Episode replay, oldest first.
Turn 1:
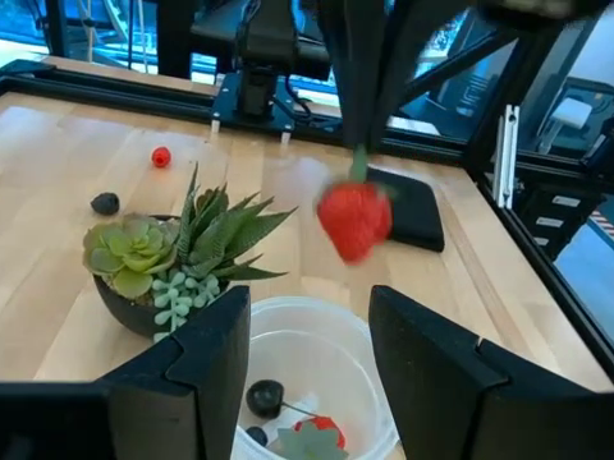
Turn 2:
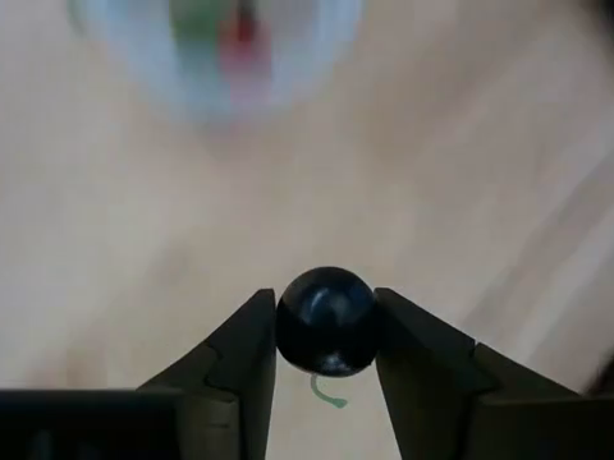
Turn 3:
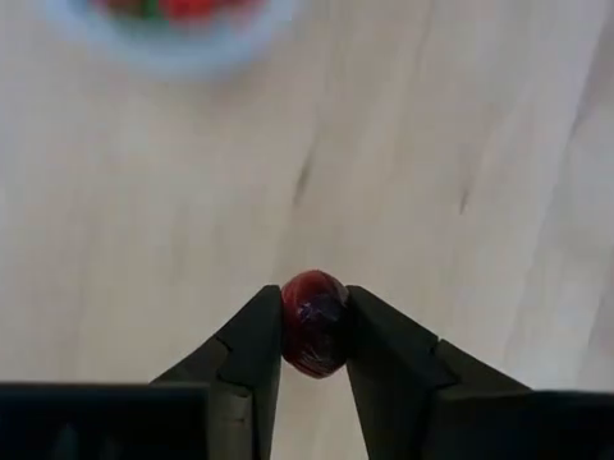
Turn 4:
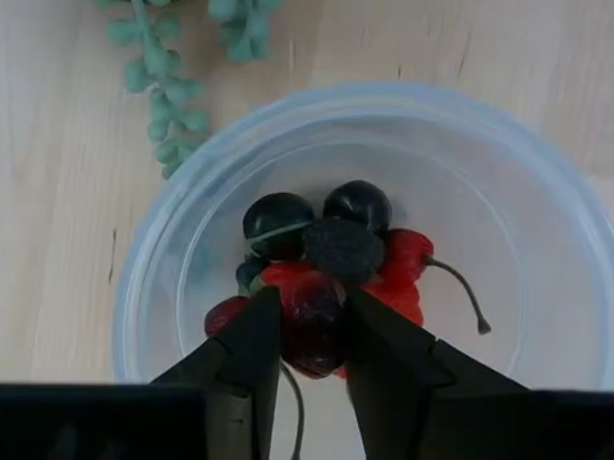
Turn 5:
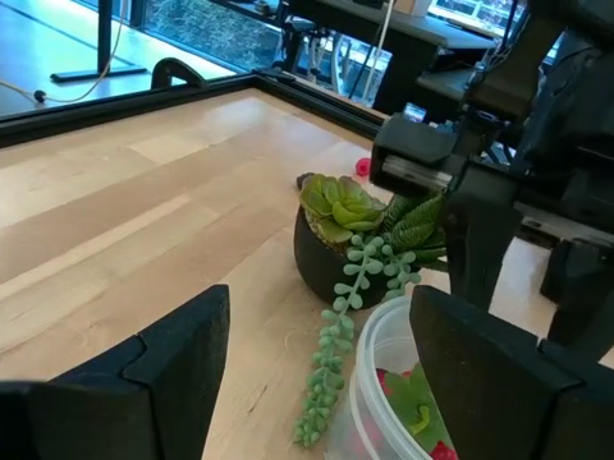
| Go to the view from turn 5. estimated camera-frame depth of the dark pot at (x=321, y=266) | 299 mm |
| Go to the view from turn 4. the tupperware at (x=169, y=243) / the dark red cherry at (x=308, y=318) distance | 40 mm |
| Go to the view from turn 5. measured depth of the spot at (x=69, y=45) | 3140 mm |
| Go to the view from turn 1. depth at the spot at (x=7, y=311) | 301 mm |
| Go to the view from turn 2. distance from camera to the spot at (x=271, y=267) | 221 mm |
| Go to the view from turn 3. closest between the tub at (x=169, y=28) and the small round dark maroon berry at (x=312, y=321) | the small round dark maroon berry |
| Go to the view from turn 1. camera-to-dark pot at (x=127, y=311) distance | 279 mm |
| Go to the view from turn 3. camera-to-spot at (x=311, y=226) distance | 219 mm |
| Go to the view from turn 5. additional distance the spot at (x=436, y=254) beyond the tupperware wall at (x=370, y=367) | 110 mm |
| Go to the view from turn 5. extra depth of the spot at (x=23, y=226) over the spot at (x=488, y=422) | 213 mm |
